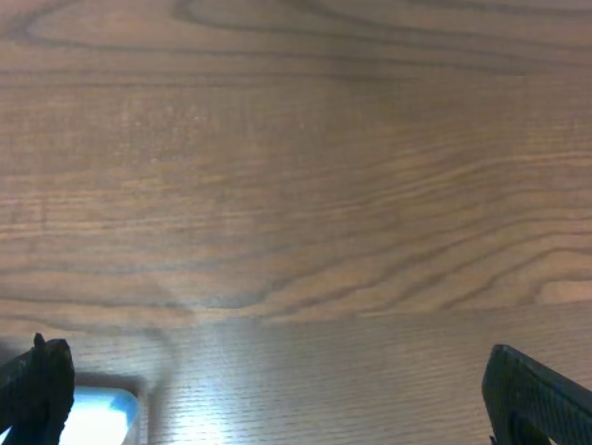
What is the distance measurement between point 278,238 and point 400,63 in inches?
6.97

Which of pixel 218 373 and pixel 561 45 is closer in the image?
pixel 218 373

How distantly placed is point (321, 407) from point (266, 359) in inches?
2.27

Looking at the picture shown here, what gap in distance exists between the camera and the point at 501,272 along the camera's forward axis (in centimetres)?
34.7

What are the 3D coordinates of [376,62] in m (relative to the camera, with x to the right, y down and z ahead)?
(0.067, -0.133, 0.348)

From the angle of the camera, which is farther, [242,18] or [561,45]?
[561,45]

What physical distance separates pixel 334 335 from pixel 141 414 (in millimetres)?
163

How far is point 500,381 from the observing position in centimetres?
9.2

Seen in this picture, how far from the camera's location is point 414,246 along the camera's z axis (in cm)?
34.2

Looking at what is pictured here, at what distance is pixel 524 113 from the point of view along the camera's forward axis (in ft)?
1.170

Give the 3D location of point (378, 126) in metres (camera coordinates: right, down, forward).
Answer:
(0.067, -0.079, 0.345)

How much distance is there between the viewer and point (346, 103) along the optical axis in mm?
344

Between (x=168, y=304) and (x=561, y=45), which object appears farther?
(x=561, y=45)

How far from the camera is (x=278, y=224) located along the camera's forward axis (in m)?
0.334

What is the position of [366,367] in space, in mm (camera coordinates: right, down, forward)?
(56, 115, 334)

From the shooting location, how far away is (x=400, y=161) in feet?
1.133

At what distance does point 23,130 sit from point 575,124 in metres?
0.455

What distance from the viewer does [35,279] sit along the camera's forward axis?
0.316 m

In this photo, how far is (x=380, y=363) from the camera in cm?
33.5

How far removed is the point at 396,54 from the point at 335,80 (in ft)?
0.183

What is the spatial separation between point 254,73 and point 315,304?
192 mm
